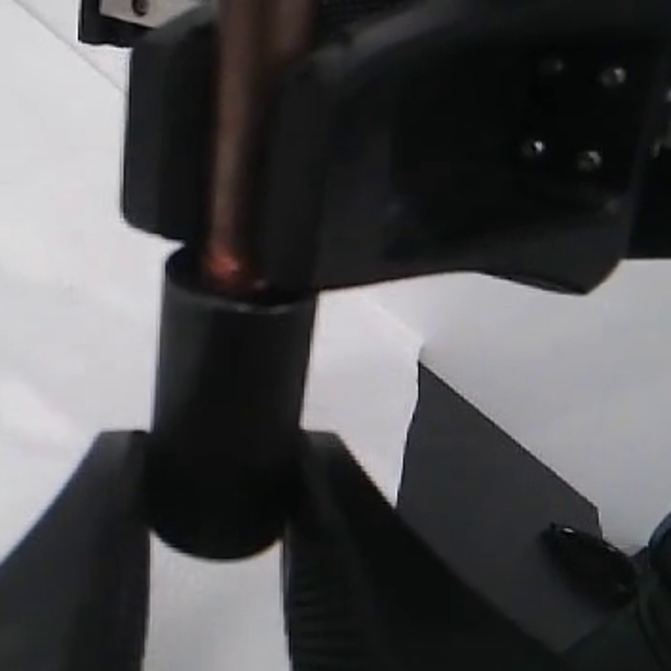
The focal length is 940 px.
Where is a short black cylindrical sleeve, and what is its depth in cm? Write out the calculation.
Location: (227, 419)
Edge pixels: (155, 398), (300, 417)
Size in the image = √((300 - 155)² + (417 - 398)²) = 146 px
Physical size ≈ 1.6 cm
Distance from the camera = focal length × physical size / size in the image = 940 × 1.6 / 146 = 10.3 cm
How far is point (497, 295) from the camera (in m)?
0.623
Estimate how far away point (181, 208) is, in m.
0.098
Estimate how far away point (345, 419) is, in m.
0.537
